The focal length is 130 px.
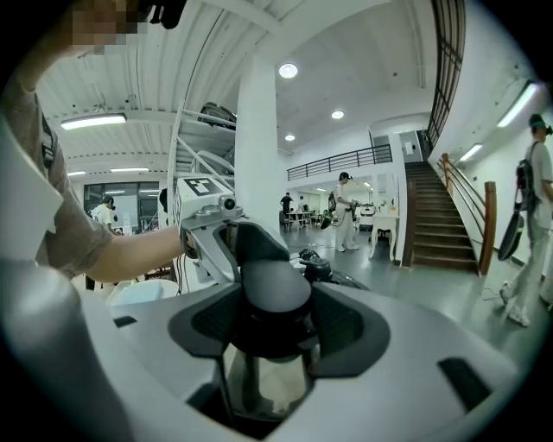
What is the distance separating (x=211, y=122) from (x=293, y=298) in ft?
4.01

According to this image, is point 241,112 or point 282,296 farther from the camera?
point 241,112

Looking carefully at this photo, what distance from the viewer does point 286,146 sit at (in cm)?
741.5

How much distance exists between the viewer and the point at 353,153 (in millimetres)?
5361

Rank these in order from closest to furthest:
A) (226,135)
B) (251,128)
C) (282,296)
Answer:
(282,296), (251,128), (226,135)

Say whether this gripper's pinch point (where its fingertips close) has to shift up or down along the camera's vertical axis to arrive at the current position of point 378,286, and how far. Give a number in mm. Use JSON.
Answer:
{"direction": "down", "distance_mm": 776}

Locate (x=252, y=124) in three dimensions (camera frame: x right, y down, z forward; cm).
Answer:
(-16.5, -65.6, 79.1)

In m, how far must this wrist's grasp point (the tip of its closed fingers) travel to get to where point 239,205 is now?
0.82

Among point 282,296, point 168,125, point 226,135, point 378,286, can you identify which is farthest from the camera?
point 168,125

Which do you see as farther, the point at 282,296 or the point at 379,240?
the point at 379,240

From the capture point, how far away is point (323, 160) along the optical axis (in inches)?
247.29

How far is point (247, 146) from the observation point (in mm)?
793

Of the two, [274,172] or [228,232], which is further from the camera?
[274,172]

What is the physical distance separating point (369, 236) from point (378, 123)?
5496 millimetres

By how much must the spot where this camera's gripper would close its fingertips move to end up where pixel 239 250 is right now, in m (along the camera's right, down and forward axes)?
(-0.047, -0.005, 0.077)

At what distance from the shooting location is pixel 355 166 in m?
5.29

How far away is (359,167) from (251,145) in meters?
6.21

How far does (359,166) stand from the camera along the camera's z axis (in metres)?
5.19

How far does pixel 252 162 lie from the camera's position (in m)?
0.81

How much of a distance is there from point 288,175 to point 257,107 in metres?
7.10

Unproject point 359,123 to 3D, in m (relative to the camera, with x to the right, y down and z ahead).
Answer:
(4.079, -4.612, 4.880)

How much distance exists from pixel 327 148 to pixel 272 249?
300.02 inches

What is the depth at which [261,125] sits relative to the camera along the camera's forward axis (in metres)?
0.83

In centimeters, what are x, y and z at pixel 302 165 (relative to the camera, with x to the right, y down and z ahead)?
(152.3, -303.7, 708.4)

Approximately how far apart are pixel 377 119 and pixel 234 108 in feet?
21.97

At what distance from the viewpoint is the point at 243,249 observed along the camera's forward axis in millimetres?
183

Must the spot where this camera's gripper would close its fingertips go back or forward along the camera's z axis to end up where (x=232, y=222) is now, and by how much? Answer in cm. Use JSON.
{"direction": "forward", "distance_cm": 7.5}
